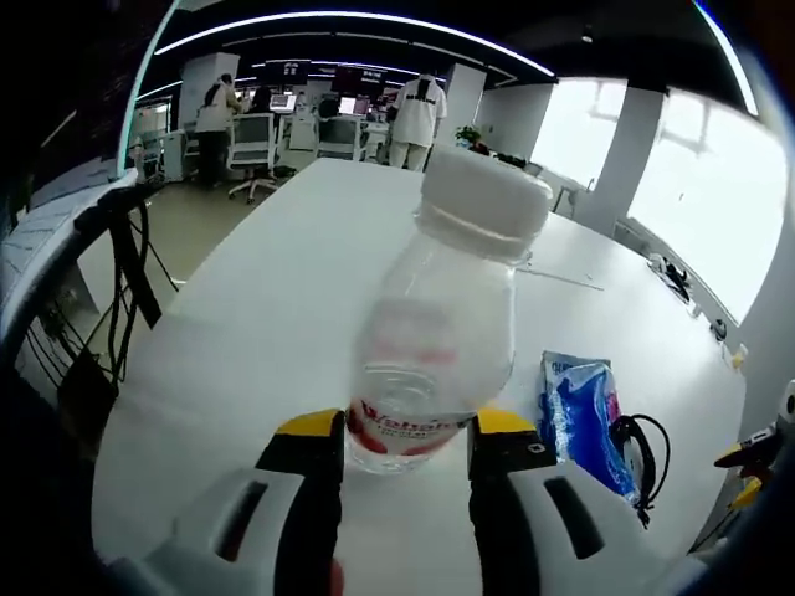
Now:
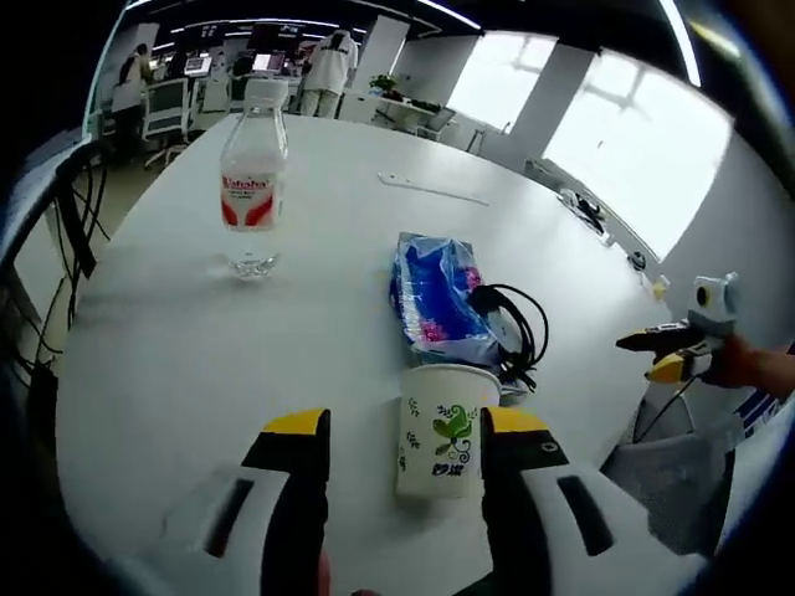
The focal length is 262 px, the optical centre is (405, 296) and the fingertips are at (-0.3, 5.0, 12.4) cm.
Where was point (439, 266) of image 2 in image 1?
[593, 404]
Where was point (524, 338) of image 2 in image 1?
[647, 468]
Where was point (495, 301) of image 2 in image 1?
[628, 430]
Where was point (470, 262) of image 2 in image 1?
[611, 387]
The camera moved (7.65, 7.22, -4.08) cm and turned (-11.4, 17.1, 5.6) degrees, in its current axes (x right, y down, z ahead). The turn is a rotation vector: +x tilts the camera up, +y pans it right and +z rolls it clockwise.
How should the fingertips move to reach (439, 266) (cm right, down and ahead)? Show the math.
Match in image 1: (593, 404)
Lens distortion: too large to triangulate
Depth ≈ 26.8 cm
Right of the camera = (x − centre x) × depth / focal length = (439 − 405) × 26.8 / 262 = 3.5 cm
Down from the camera = (y − centre y) × depth / focal length = (266 − 296) × 26.8 / 262 = -3.1 cm
From the fingertips = (right, down, depth) − fingertips = (3.5, -3.1, 26.8) − (-0.3, 5.0, 12.4) = (3.8, -8.1, 14.4) cm
Between the fingers? no
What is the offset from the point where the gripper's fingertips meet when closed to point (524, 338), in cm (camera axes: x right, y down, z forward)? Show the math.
Match in image 1: (647, 468)
Lens distortion: too large to triangulate
Depth ≈ 26.7 cm
Right of the camera ≈ 13.2 cm
Down from the camera ≈ 4.7 cm
From the fingertips = (right, down, depth) − fingertips = (13.2, 4.7, 26.7) − (-0.3, 5.0, 12.4) = (13.5, -0.3, 14.3) cm
Between the fingers? no
